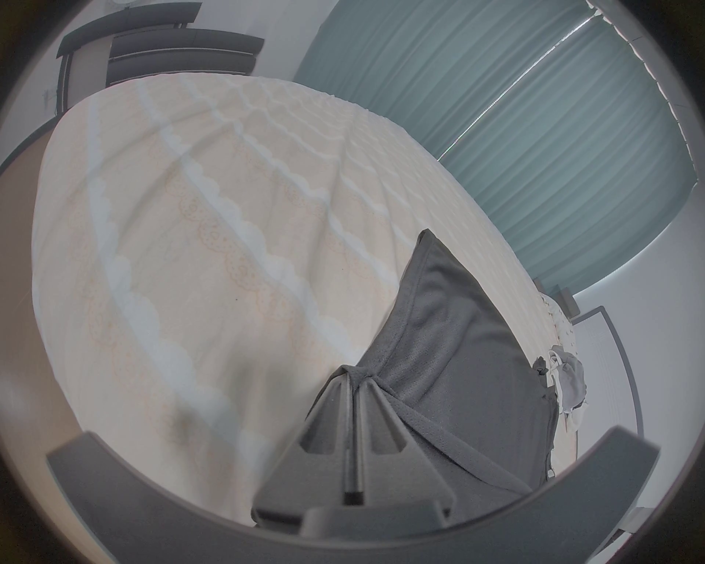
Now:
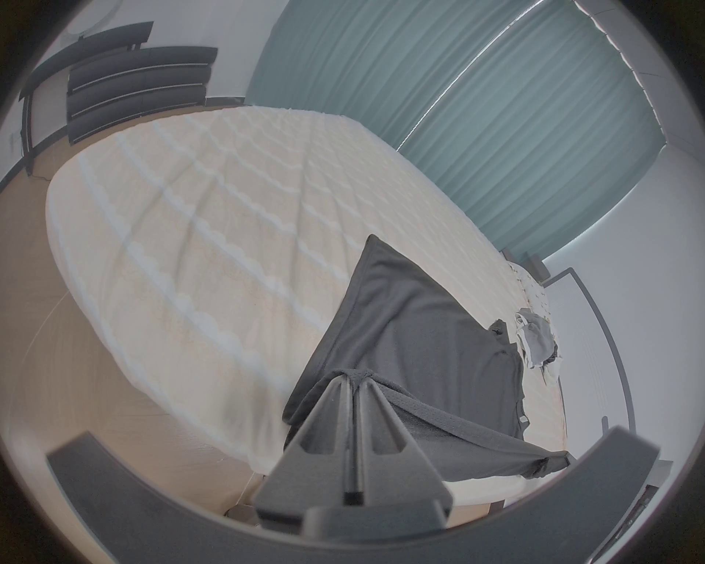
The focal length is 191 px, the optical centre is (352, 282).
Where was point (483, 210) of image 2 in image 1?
[518, 236]
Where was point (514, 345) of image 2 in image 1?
[553, 388]
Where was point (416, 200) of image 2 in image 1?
[461, 209]
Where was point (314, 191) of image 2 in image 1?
[356, 167]
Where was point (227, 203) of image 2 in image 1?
[238, 151]
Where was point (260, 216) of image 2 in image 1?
[279, 173]
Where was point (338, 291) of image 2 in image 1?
[382, 299]
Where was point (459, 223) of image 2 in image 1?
[499, 243]
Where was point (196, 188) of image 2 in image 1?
[203, 131]
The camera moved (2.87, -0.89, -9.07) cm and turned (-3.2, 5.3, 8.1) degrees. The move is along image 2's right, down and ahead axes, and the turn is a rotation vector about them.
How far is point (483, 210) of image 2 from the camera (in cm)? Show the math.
Same point in image 1: (518, 236)
Lens distortion: too large to triangulate
Depth by eye ≈ 141.1 cm
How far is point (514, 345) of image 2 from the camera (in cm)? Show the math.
Same point in image 1: (553, 388)
Lens distortion: too large to triangulate
Depth by eye ≈ 45.2 cm
